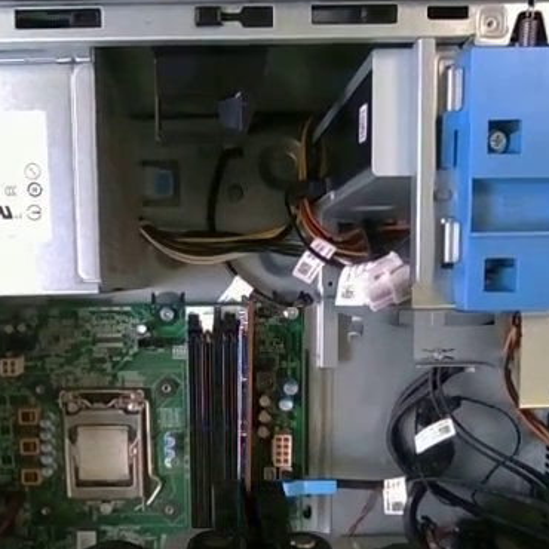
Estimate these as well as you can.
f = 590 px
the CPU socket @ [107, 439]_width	5.0 centimeters
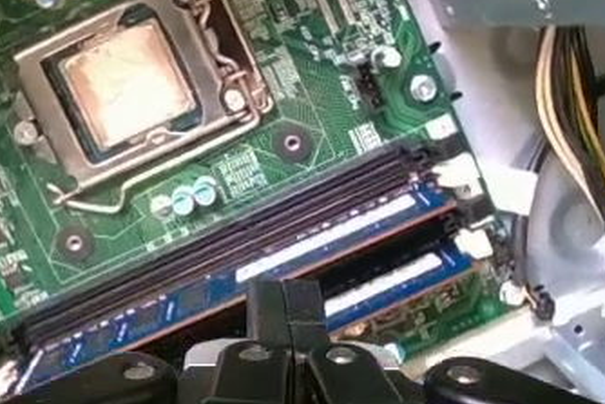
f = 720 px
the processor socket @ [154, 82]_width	6.8 centimeters
